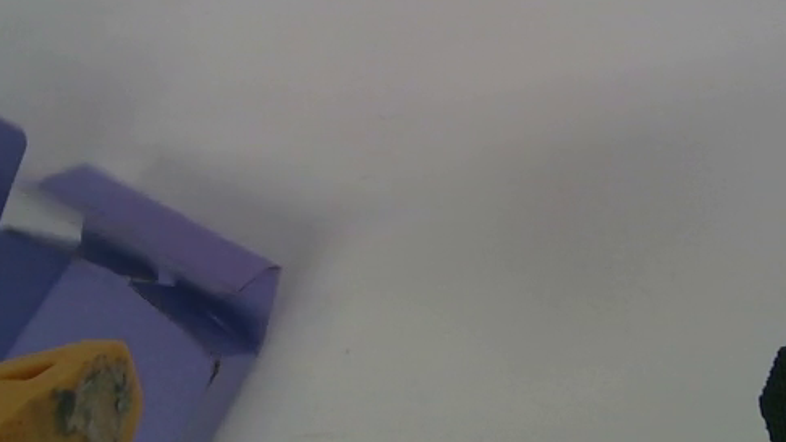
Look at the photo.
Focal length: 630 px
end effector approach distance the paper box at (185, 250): 15 centimetres.
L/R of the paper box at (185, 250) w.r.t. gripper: Left.
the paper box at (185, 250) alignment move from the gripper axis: 11 centimetres to the left / 9 centimetres down.
